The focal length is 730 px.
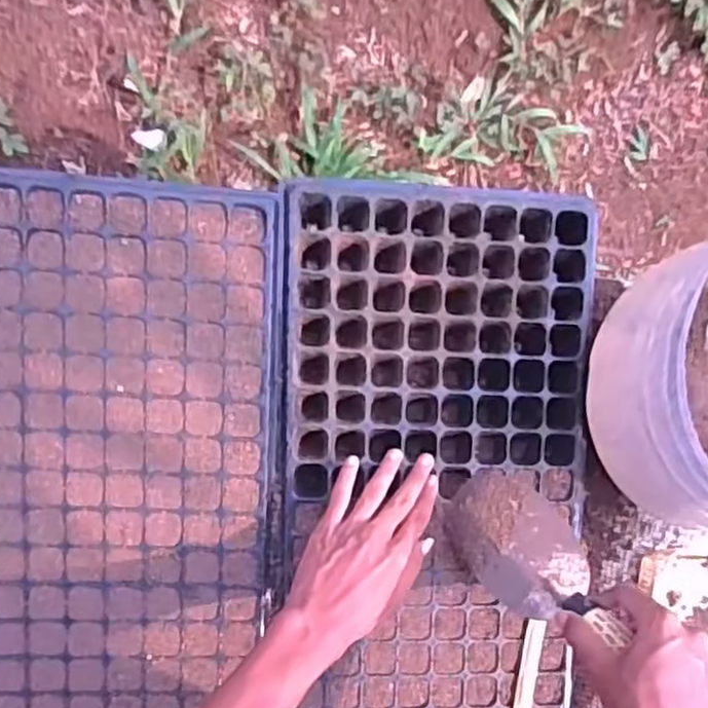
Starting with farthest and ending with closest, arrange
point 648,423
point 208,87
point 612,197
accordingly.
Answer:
point 612,197
point 208,87
point 648,423

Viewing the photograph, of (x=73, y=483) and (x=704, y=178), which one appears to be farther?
(x=704, y=178)

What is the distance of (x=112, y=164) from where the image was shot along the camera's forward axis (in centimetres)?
137.2

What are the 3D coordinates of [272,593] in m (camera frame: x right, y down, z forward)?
(-0.071, 0.211, 0.605)

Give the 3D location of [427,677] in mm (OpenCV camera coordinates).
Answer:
(67, 294, 608)

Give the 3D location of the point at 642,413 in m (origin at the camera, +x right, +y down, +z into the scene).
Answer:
(0.223, 0.051, 0.561)

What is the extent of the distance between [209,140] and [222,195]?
76.2cm

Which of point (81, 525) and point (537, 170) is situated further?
point (537, 170)

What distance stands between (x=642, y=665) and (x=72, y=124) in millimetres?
1262

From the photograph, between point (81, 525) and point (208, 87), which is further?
point (208, 87)

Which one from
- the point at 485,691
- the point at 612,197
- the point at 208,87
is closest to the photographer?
the point at 485,691

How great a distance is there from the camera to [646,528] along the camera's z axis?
69.1 cm

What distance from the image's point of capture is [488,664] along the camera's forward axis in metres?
0.614

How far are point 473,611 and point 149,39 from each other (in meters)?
1.123

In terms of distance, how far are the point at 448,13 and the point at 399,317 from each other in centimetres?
97.4

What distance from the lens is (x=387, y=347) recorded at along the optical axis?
675 millimetres

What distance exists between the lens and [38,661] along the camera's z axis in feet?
1.903

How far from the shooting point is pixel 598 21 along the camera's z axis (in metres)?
1.496

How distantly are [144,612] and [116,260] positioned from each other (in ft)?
0.951

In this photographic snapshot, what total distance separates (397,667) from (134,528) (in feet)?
0.850

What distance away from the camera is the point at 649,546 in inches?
27.04

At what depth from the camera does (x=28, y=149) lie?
52.70 inches

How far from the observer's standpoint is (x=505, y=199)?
67.9 centimetres
